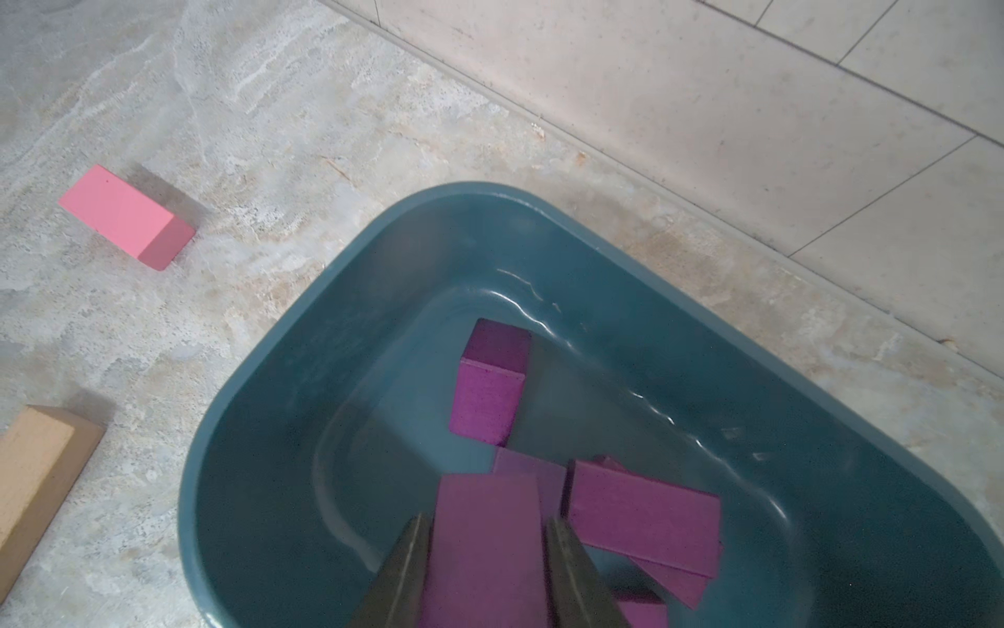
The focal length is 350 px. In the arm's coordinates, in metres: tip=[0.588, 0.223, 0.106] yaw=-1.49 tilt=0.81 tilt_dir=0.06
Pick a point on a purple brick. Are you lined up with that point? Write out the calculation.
Purple brick: at (487, 565)
Where the gripper would land if lowered straight down: (493, 524)
Error right in the picture ~ -0.002 m
Error up in the picture ~ -0.004 m
Picture right, in the arm's axes = (cos(yaw), sin(yaw)) = (cos(-1.49), sin(-1.49)) = (0.081, -0.997)
Picture up, in the arm's axes = (-sin(yaw), cos(yaw)) = (0.997, 0.081)
Move = error right * picture right + error up * picture up = -0.002 * (0.081, -0.997) + (-0.004) * (0.997, 0.081) = (-0.004, 0.002) m
Goal = tip + move = (0.588, 0.223) + (-0.004, 0.002) = (0.584, 0.225) m
Length of the move = sqrt((-0.004)**2 + 0.002**2) = 0.004 m
Lined up (within 0.02 m)? 0.004 < 0.02, so yes
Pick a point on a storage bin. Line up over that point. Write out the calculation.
Storage bin: at (304, 353)
Where the gripper would land if lowered straight down: (493, 524)
Error right in the picture ~ -0.072 m
Error up in the picture ~ 0.050 m
Picture right, in the arm's axes = (cos(yaw), sin(yaw)) = (cos(-1.49), sin(-1.49)) = (0.081, -0.997)
Picture up, in the arm's axes = (-sin(yaw), cos(yaw)) = (0.997, 0.081)
Move = error right * picture right + error up * picture up = -0.072 * (0.081, -0.997) + 0.050 * (0.997, 0.081) = (0.044, 0.076) m
Goal = tip + move = (0.588, 0.223) + (0.044, 0.076) = (0.632, 0.299) m
Length of the move = sqrt(0.044**2 + 0.076**2) = 0.088 m
Already lined up (within 0.02 m)? 0.088 >= 0.02, so no
